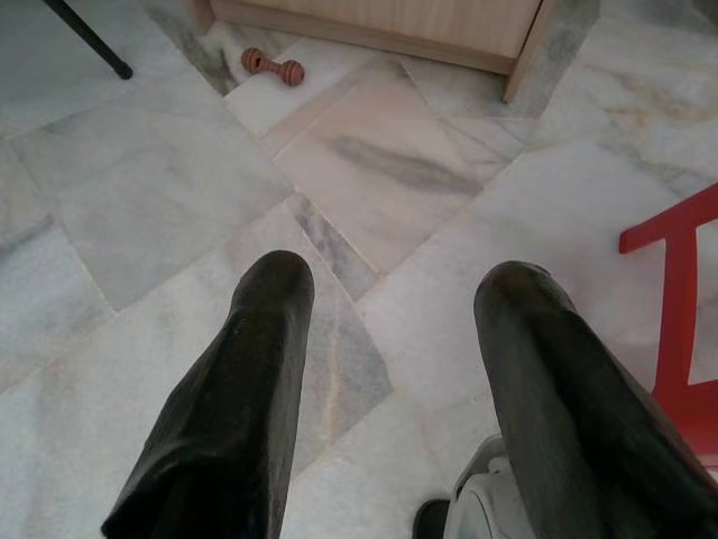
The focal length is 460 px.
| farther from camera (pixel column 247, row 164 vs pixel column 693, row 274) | pixel column 247, row 164 |
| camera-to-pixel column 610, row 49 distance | 0.834 m |
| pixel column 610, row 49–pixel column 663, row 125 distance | 0.178 m |
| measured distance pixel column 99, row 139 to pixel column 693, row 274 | 0.883 m |
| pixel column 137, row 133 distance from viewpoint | 0.761 m |
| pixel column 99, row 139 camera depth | 0.760 m |
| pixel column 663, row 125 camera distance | 0.776 m |
